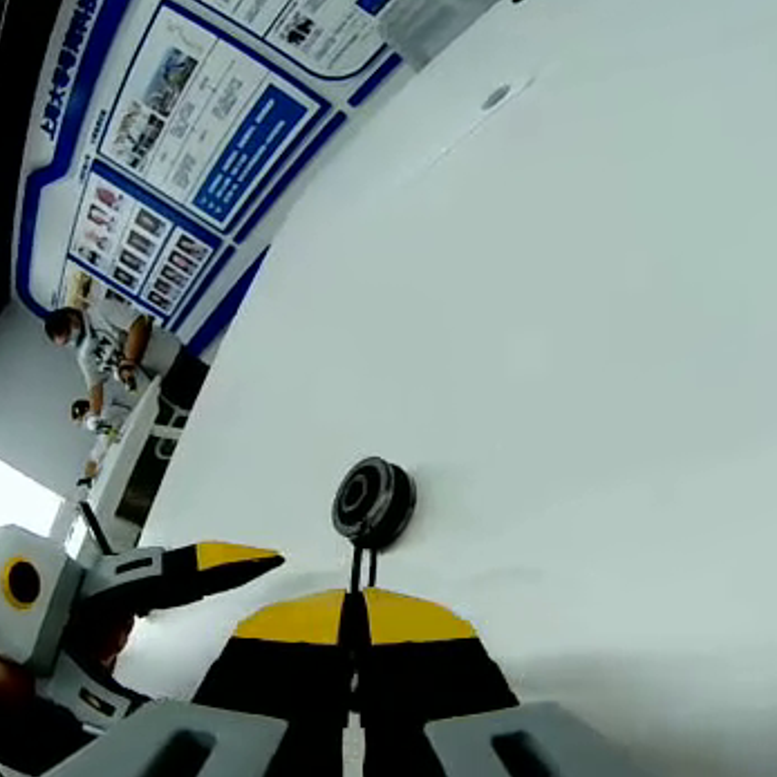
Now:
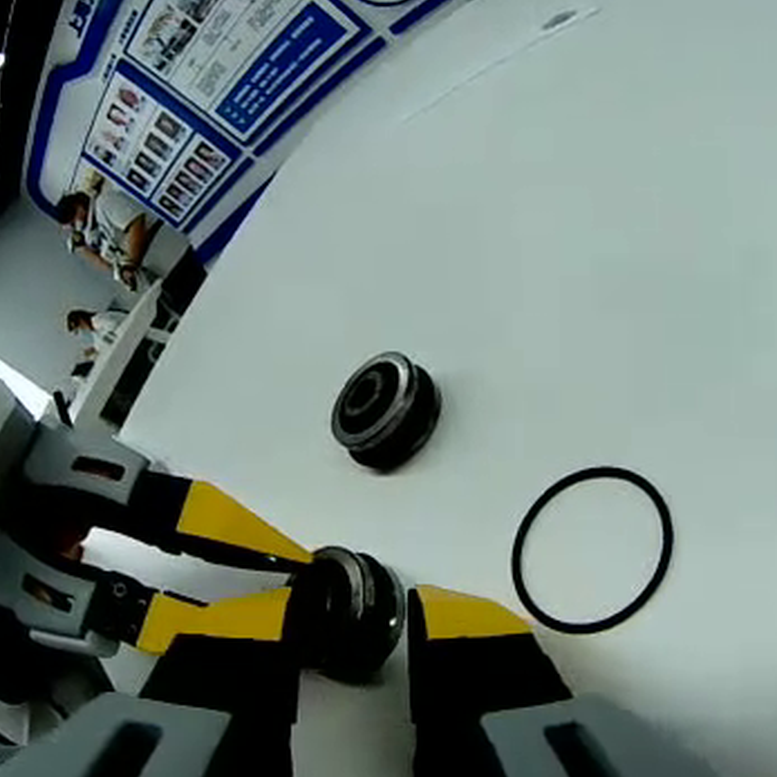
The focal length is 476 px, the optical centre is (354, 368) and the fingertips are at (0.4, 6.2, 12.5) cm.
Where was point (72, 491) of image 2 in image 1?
[120, 586]
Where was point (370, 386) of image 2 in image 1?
[359, 486]
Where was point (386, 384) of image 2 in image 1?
[370, 484]
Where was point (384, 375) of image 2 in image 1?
[368, 477]
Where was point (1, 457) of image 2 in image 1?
[62, 593]
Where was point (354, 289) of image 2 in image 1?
[341, 393]
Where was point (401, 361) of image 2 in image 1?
[381, 464]
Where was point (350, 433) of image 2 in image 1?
[346, 525]
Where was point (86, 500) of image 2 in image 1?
[132, 587]
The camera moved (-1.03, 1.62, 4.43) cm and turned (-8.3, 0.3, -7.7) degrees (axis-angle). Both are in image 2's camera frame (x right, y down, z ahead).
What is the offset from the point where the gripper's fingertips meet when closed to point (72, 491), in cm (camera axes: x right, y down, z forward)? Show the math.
In image 1: (120, 586)
Lens distortion: too large to triangulate
Estimated depth ≈ 15.2 cm
Right of the camera ≈ -10.6 cm
Down from the camera ≈ 4.6 cm
From the fingertips = (right, down, depth) - fingertips = (-10.6, 4.6, 15.2) - (0.4, 6.2, 12.5) = (-11.0, -1.6, 2.7) cm
Between the fingers? no
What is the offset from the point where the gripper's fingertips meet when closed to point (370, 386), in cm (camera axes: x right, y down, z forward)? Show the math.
In image 1: (359, 486)
Lens distortion: too large to triangulate
Estimated depth ≈ 18.3 cm
Right of the camera = (x - centre x) * depth / focal length = (370 - 354) * 18.3 / 476 = 0.6 cm
Down from the camera = (y - centre y) * depth / focal length = (386 - 368) * 18.3 / 476 = 0.7 cm
From the fingertips = (right, down, depth) - fingertips = (0.6, 0.7, 18.3) - (0.4, 6.2, 12.5) = (0.2, -5.5, 5.8) cm
Between the fingers? no
